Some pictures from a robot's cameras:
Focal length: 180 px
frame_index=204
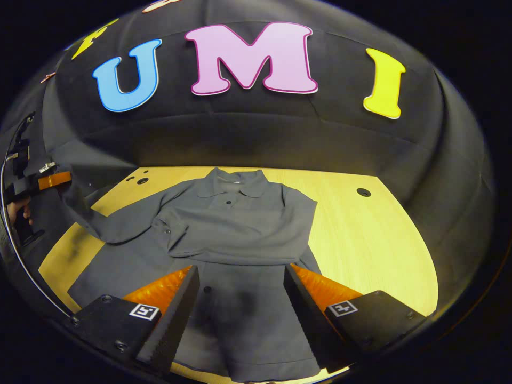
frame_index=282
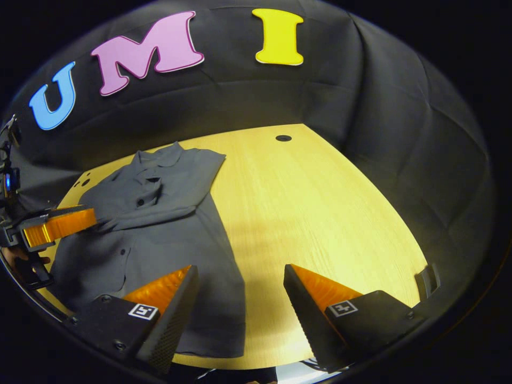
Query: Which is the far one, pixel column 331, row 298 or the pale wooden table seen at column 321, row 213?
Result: The pale wooden table seen at column 321, row 213, it's more distant.
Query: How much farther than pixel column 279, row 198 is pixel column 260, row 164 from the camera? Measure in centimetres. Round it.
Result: 10 centimetres, approximately.
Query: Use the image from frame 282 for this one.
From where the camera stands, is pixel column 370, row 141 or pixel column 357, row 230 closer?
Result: Pixel column 357, row 230 is closest.
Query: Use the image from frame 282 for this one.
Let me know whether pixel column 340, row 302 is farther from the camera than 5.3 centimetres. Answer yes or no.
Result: Yes.
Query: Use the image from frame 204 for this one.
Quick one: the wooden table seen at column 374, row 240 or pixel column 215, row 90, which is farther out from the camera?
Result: Pixel column 215, row 90.
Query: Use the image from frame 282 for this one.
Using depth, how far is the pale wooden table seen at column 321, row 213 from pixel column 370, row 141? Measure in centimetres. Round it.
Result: Around 47 centimetres.
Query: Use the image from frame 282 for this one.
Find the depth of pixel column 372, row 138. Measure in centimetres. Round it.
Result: It's about 51 centimetres away.
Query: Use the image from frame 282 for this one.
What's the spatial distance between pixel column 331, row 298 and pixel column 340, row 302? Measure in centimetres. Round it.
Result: Close to 1 centimetre.
